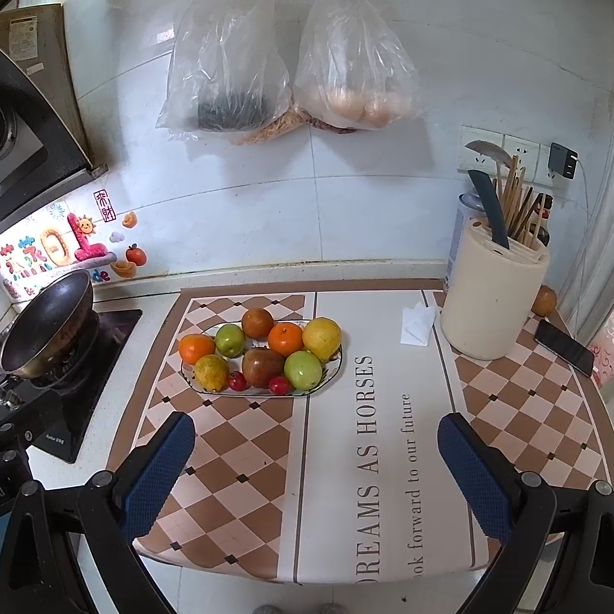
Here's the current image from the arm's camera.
Which is narrower when measured in real life, the cream utensil holder located at x=493, y=283 or the green apple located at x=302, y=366?
green apple
Based on the image, is the yellow fruit located at x=321, y=333 less than 33 mm across? Return a boolean.
False
To get the cream utensil holder located at x=493, y=283 to the horizontal middle of the wrist-camera image, which way does it need to be moved sideways?
left
